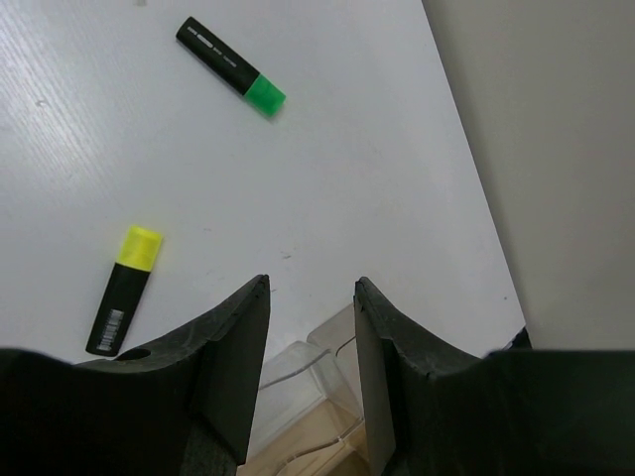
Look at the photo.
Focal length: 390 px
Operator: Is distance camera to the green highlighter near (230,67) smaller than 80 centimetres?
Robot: Yep
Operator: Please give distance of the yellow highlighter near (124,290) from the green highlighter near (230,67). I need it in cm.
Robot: Roughly 20.8 centimetres
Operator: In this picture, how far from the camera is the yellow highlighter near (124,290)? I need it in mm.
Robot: Roughly 305 millimetres
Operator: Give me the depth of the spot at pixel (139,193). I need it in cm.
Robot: Roughly 32.2 centimetres
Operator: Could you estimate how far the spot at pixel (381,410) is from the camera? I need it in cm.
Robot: Roughly 7.7 centimetres
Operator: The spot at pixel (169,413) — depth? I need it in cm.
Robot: Roughly 5.8 centimetres
